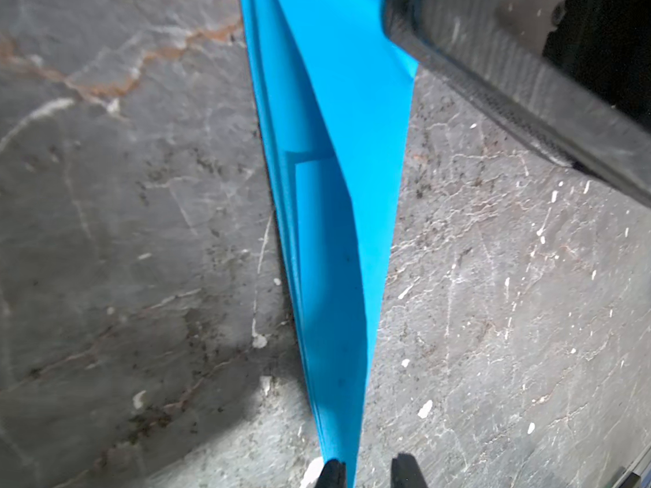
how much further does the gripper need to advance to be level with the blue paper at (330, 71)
About 4.4 centimeters
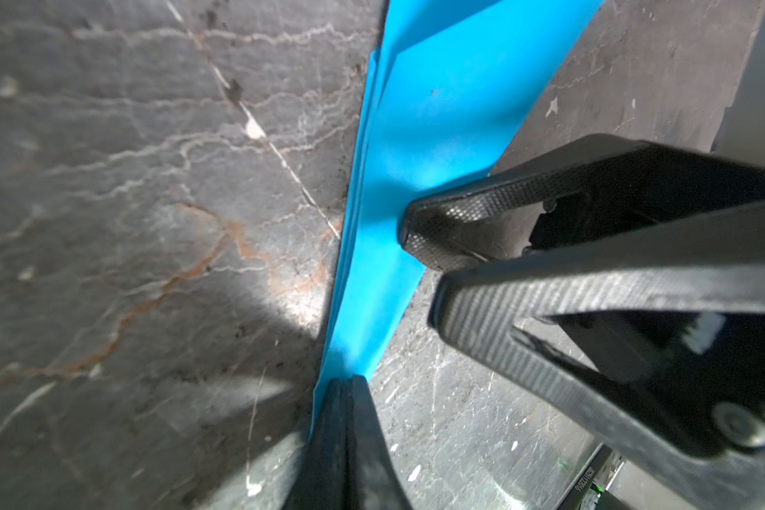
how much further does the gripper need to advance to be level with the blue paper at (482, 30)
About 3.4 centimeters
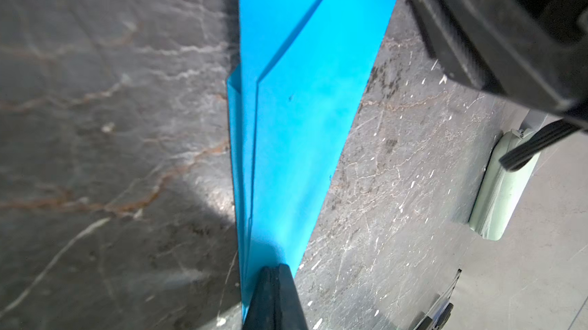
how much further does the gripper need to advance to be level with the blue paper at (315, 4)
About 1.8 centimeters
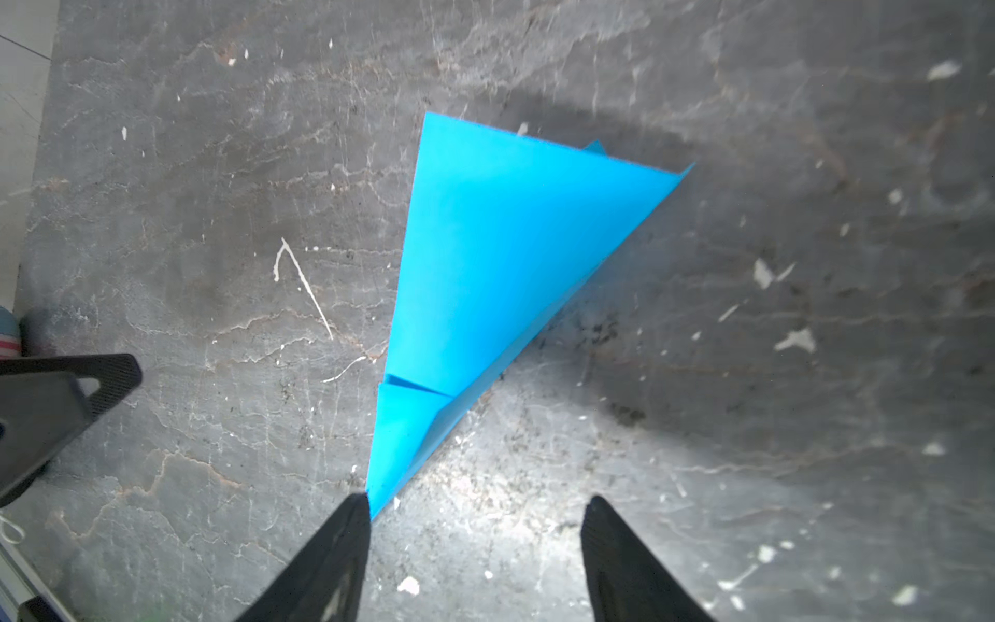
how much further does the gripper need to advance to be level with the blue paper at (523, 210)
About 6.6 centimeters
